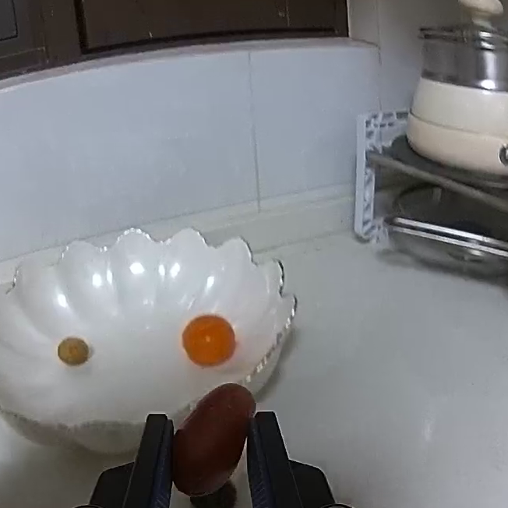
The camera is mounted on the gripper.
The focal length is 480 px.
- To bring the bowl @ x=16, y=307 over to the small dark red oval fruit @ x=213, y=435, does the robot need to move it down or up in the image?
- Down
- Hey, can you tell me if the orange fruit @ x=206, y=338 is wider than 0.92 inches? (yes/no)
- Yes
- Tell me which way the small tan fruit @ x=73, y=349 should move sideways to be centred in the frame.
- Right
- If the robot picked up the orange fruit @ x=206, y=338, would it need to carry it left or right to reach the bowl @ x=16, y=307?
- Left
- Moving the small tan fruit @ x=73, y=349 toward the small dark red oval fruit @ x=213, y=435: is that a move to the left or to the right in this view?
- Right
